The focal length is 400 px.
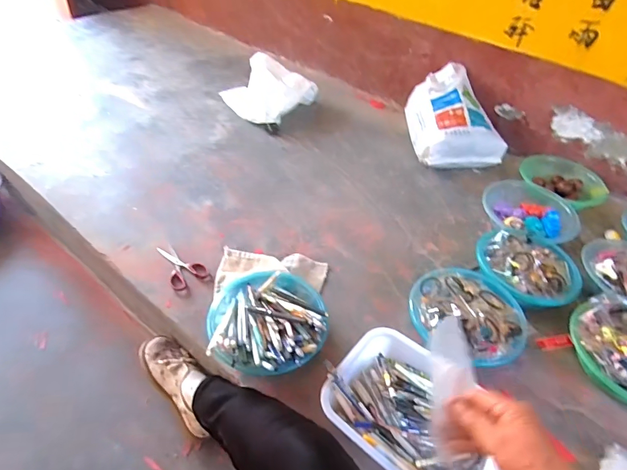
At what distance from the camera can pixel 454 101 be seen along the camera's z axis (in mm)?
1279

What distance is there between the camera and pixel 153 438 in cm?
83.4

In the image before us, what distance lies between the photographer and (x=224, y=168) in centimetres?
122.2

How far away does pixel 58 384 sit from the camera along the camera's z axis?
89.9 centimetres

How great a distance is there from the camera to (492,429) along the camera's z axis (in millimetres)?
363

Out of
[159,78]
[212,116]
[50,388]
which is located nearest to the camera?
[50,388]

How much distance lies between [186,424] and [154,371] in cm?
12.7

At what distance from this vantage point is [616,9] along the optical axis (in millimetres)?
1064

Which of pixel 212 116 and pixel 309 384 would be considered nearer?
pixel 309 384

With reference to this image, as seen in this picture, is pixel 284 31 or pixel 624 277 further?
pixel 284 31

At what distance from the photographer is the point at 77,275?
1.097 meters

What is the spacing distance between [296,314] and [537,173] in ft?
3.238

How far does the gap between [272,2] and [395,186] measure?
113.1 cm

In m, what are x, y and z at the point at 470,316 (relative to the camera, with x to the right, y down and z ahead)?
(0.304, 0.157, 0.769)

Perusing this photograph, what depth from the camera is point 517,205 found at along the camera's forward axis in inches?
44.51

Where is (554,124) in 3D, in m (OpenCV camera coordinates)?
(0.783, -0.360, 1.285)

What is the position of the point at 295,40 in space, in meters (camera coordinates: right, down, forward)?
(-0.078, -0.879, 1.797)

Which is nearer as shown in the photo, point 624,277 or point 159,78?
point 624,277

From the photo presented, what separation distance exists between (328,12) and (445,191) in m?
0.932

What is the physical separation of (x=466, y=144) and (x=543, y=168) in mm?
261

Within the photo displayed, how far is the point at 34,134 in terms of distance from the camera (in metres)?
1.318

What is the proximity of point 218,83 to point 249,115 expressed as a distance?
31.7 cm

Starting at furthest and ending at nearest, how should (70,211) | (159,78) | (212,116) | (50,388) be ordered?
(159,78)
(212,116)
(70,211)
(50,388)
